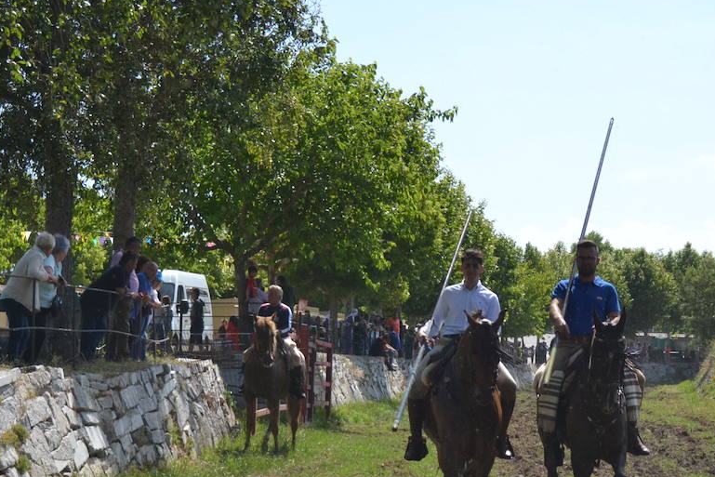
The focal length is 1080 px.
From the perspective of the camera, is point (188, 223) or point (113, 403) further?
point (188, 223)

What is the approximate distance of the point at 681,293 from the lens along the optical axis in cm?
7360

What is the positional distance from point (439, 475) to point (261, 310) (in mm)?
5391

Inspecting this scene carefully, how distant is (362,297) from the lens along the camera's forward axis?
51.0m

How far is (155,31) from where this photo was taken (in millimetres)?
15541

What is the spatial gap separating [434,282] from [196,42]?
1602 inches

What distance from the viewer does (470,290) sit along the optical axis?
32.0ft

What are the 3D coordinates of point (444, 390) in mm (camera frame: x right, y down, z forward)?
(751, 1311, 9264)

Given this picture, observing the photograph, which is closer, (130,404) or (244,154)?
(130,404)

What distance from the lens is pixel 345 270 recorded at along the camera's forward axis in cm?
3445

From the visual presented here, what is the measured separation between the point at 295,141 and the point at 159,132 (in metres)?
6.89

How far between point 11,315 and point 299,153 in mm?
19400

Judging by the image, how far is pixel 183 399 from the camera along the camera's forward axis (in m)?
16.1

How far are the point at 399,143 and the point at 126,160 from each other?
17534mm

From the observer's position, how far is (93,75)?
13.9m

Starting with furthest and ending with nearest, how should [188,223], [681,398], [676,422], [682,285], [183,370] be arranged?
[682,285] → [681,398] → [188,223] → [676,422] → [183,370]

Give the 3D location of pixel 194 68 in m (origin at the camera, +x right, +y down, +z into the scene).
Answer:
(-2.40, -2.50, 16.11)

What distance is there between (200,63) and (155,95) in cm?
82

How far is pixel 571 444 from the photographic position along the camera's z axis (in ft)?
29.5

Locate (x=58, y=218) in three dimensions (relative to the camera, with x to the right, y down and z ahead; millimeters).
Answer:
(-4366, -297, 15753)

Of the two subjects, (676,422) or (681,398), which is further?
(681,398)

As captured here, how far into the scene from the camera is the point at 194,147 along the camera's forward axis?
17554mm

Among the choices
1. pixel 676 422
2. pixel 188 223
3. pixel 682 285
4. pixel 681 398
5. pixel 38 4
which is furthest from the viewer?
pixel 682 285
